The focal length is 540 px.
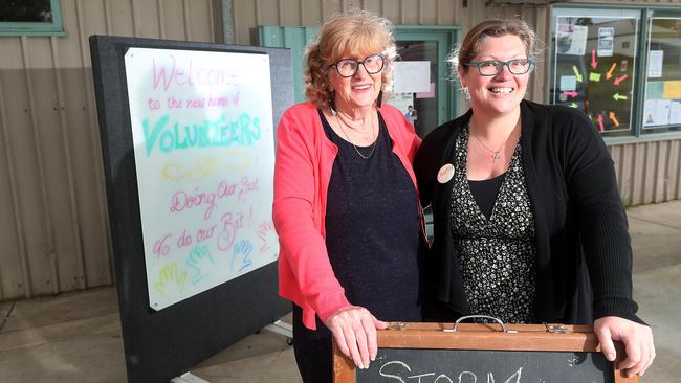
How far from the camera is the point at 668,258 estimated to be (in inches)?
165

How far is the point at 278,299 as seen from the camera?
3.01 m

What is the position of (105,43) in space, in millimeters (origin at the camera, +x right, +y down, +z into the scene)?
(-824, -519, 1880)

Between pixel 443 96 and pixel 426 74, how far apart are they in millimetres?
267

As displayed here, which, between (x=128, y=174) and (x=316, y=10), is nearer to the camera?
(x=128, y=174)

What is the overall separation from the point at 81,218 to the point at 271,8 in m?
1.99

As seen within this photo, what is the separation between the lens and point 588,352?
3.41 feet

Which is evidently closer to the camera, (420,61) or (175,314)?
(175,314)

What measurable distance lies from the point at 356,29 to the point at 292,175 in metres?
0.41

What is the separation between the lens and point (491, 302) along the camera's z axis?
1339 millimetres

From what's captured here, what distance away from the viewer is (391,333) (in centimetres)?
107

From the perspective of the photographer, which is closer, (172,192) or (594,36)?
(172,192)

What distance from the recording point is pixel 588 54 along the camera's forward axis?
209 inches

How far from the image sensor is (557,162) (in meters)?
1.24

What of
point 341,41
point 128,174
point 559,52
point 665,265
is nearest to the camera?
point 341,41

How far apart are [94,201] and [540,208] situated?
3230 mm

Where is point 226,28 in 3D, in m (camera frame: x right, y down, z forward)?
(-0.77, -1.11, 3.65)

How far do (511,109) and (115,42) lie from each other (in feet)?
4.62

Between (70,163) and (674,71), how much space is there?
600 centimetres

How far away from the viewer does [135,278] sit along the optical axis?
6.86ft

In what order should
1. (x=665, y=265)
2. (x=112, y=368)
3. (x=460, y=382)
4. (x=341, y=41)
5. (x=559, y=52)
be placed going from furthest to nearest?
(x=559, y=52) → (x=665, y=265) → (x=112, y=368) → (x=341, y=41) → (x=460, y=382)

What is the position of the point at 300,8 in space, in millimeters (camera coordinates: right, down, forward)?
(-304, -1377, 4043)

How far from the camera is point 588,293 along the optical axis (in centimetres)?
129
